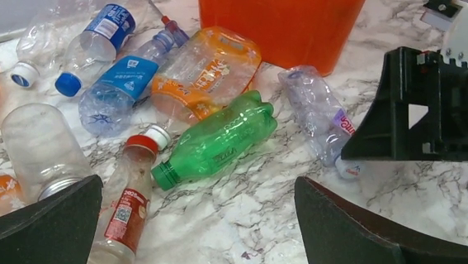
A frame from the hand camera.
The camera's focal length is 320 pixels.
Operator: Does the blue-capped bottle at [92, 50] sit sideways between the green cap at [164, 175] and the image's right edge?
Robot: No
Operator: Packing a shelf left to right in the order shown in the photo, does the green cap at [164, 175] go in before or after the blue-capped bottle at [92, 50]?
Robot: After
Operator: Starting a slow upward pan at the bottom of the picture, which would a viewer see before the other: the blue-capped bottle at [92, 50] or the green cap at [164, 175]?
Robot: The green cap
